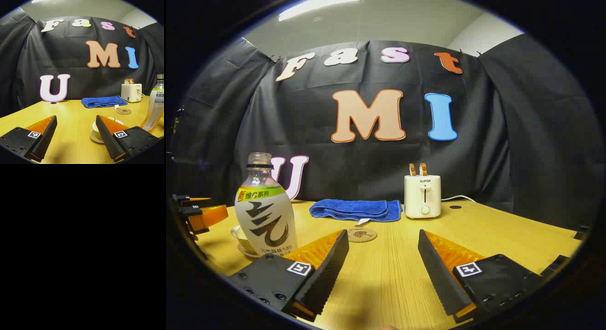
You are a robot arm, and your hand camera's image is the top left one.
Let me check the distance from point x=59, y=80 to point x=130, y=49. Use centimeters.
90.0 centimeters
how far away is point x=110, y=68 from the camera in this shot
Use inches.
27.0 inches
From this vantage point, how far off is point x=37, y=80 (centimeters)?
64.4 centimeters
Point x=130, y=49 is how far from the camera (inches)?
26.7 inches
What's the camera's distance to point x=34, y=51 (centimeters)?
63.4 centimeters
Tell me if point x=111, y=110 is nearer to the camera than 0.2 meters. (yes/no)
no
